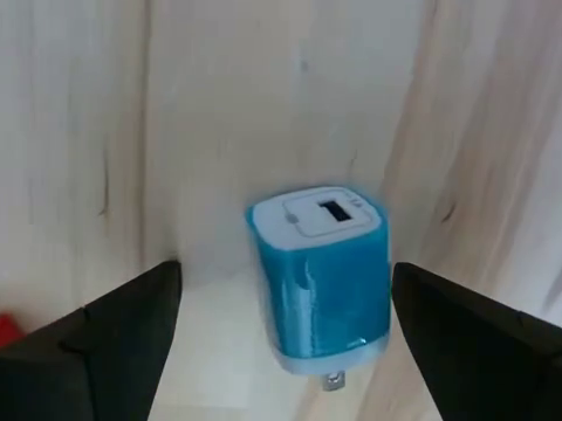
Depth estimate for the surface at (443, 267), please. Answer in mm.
116 mm
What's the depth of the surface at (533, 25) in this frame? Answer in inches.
3.5 in
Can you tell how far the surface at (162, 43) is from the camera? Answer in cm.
7.8 cm
